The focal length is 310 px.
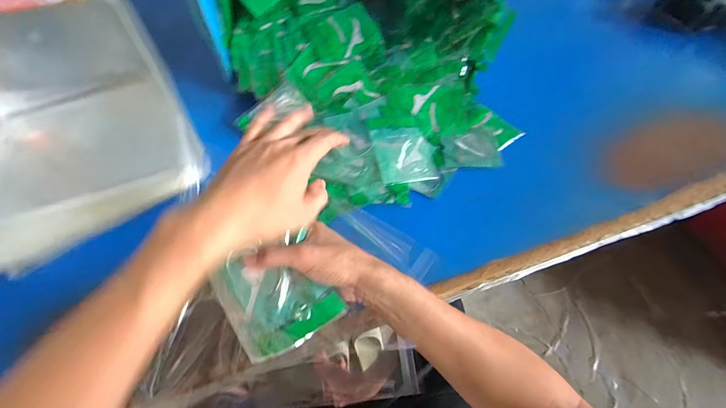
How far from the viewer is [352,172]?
0.532 meters

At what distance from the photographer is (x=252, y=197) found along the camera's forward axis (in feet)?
0.796

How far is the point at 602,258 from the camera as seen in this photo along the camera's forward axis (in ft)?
4.174

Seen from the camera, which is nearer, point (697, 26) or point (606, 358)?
point (697, 26)

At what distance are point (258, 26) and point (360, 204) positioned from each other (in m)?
0.424

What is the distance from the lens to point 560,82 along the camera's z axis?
1389mm

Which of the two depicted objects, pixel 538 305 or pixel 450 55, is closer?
pixel 450 55

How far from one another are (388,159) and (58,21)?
63.7 cm

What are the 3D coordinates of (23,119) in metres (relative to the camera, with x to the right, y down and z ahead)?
(-0.673, -0.168, 0.623)

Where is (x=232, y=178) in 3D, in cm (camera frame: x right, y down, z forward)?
(-10.1, -2.0, 24.3)

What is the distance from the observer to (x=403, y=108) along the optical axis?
604 millimetres

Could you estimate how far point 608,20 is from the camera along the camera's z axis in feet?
3.595

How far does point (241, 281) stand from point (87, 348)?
0.455 feet

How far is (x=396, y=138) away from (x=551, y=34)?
1262mm

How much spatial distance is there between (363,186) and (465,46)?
34.0cm

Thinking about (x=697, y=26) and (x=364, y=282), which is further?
(x=697, y=26)

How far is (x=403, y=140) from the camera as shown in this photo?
55.5cm

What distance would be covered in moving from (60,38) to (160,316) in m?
0.673

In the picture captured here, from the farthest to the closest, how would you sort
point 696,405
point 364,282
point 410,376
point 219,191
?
1. point 696,405
2. point 410,376
3. point 364,282
4. point 219,191

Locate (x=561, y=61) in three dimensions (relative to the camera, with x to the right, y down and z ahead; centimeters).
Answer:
(86.1, -61.8, 136.2)

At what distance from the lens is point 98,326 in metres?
0.194

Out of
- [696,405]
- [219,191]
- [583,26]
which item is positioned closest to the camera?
[219,191]

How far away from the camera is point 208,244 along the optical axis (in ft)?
0.725
